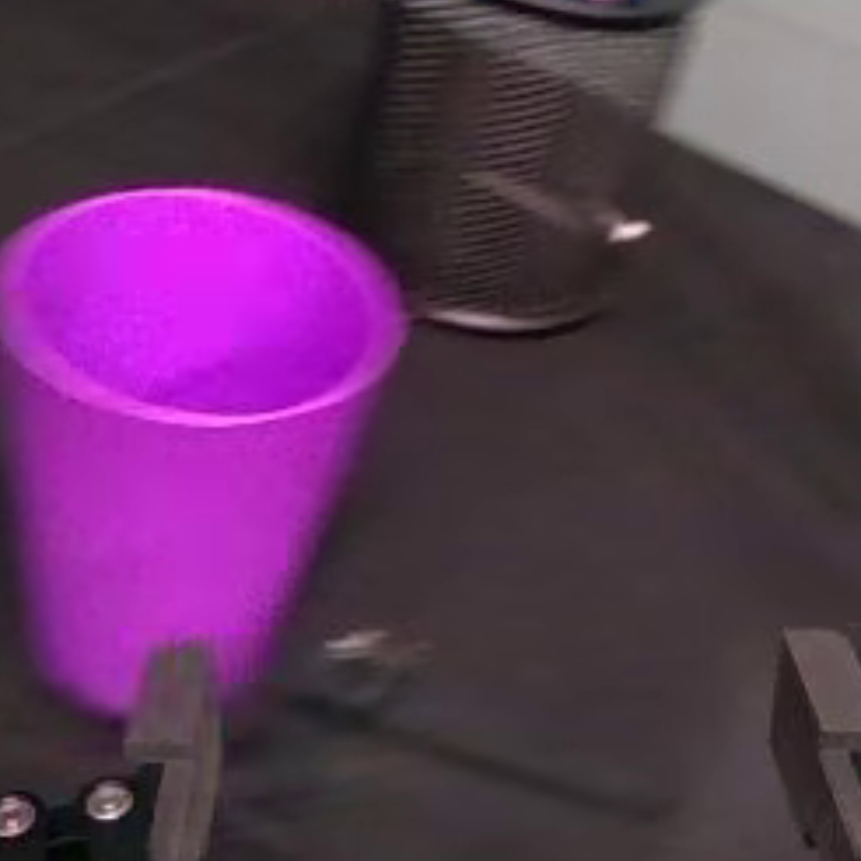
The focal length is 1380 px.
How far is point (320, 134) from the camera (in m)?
0.447
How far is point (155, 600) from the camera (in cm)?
22.6
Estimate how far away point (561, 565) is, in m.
0.307
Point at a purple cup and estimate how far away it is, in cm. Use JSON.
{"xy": [194, 337], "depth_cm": 26.3}
